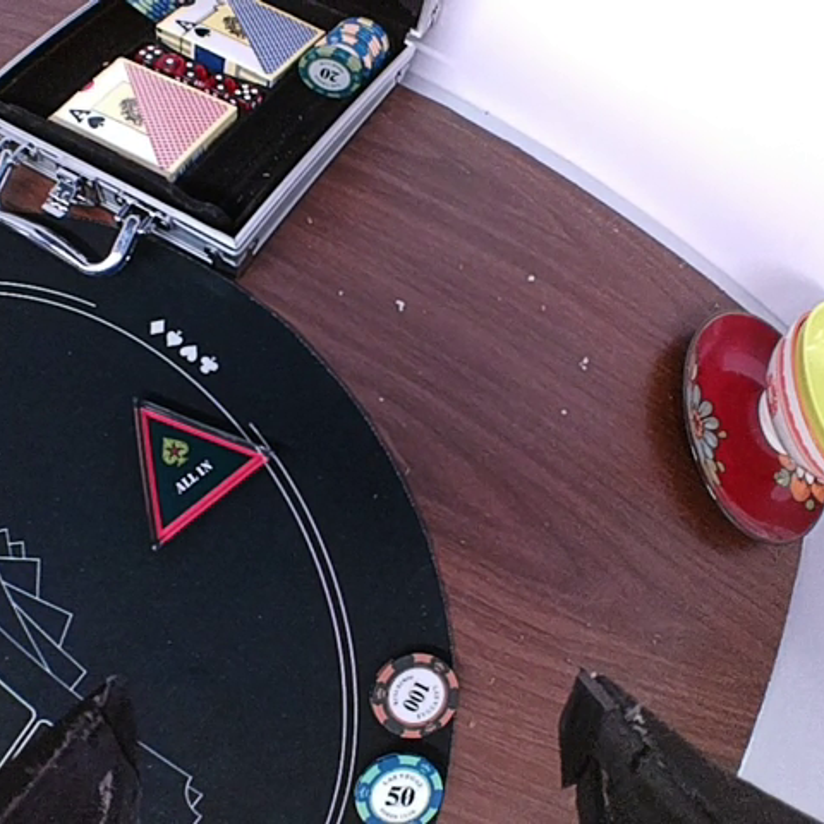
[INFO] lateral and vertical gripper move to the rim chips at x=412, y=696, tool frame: 1.1 inches to the right, 5.0 inches down.
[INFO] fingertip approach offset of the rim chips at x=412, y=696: 4.1 inches.
